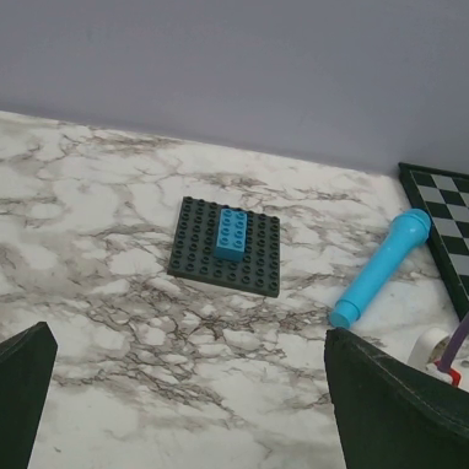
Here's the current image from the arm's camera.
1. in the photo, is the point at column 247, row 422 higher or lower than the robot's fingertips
Lower
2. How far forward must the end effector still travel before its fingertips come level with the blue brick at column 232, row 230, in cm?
Approx. 32.0 cm
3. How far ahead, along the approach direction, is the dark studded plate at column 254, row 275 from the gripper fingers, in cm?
Approx. 27.3 cm
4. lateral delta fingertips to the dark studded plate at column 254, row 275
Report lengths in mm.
61 mm to the right
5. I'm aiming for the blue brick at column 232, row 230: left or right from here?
Right
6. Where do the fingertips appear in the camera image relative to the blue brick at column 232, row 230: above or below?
Below
